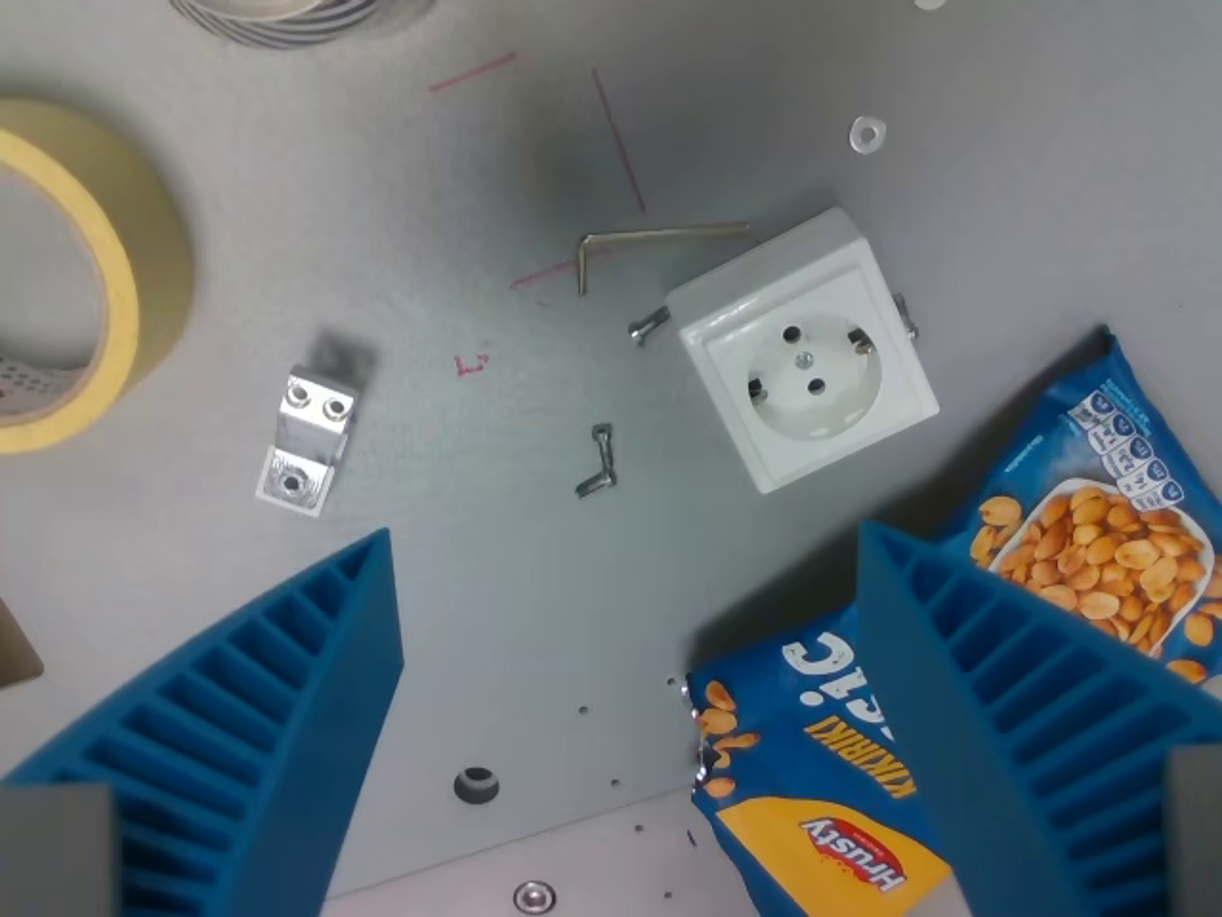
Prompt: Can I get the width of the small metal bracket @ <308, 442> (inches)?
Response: roughly 1 inch

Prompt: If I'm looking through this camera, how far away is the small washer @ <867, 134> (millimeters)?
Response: roughly 372 millimeters

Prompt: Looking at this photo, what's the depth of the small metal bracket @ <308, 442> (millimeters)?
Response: roughly 382 millimeters

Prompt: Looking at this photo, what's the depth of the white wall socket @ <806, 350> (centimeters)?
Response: roughly 37 centimeters

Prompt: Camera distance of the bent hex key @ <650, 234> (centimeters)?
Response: roughly 38 centimeters

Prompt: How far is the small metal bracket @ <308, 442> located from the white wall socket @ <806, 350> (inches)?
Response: roughly 6 inches

